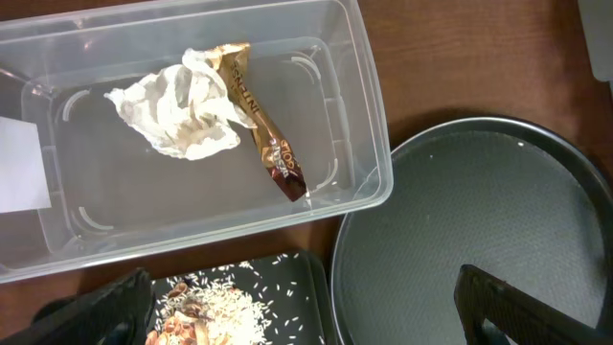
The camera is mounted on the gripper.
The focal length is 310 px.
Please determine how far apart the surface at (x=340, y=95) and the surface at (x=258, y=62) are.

9.8 centimeters

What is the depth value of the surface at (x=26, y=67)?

28.3 centimeters

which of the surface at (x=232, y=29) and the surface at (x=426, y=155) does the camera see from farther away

the surface at (x=426, y=155)

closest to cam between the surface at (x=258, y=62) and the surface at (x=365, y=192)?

the surface at (x=365, y=192)

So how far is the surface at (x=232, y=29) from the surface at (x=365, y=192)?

19.4 centimeters

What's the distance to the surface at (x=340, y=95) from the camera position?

34.6 centimeters

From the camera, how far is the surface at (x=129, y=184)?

32.7 centimeters

